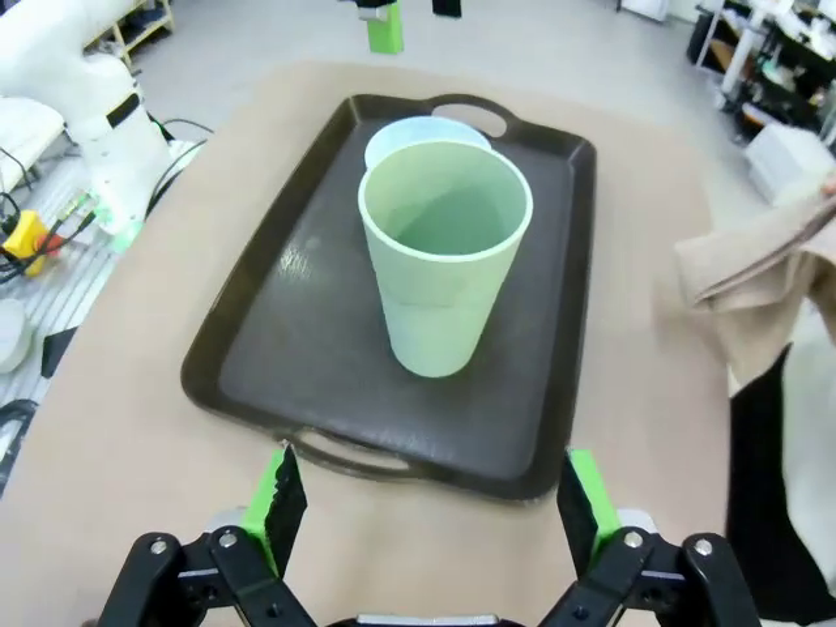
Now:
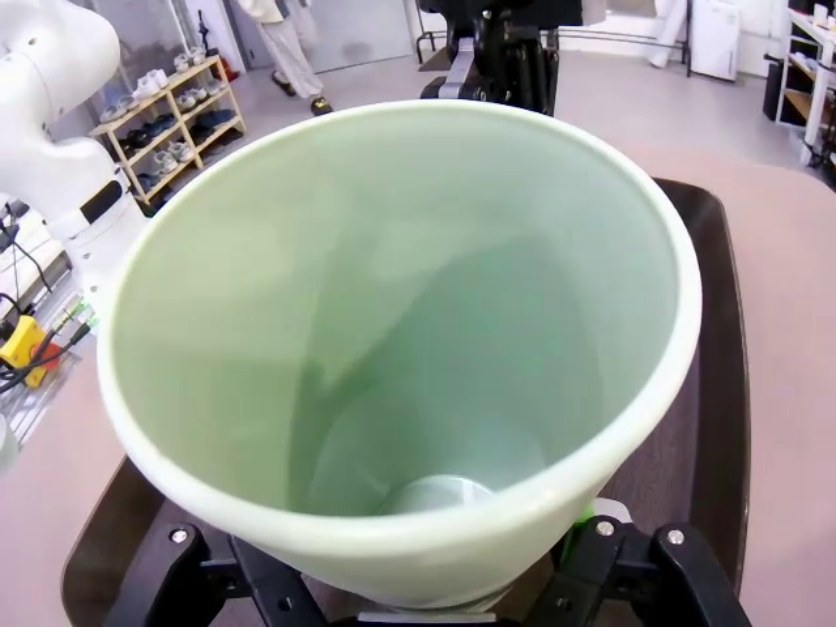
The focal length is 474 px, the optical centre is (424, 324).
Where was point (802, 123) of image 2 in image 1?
[722, 71]
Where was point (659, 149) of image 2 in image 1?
[564, 104]
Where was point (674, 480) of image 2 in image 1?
[551, 298]
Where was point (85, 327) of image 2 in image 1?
[91, 216]
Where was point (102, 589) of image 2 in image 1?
[207, 380]
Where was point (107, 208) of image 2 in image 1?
[127, 115]
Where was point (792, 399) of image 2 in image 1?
[625, 267]
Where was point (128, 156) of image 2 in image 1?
hidden
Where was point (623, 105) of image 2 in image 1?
[549, 31]
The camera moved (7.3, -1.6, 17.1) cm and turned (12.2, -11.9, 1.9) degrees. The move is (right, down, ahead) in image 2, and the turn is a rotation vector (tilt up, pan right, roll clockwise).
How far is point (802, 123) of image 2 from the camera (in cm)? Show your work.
In image 1: (722, 71)
Lens distortion: too large to triangulate
Depth: about 193.8 cm
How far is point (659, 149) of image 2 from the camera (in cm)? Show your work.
In image 1: (564, 104)
Lens distortion: too large to triangulate
Depth: about 36.5 cm
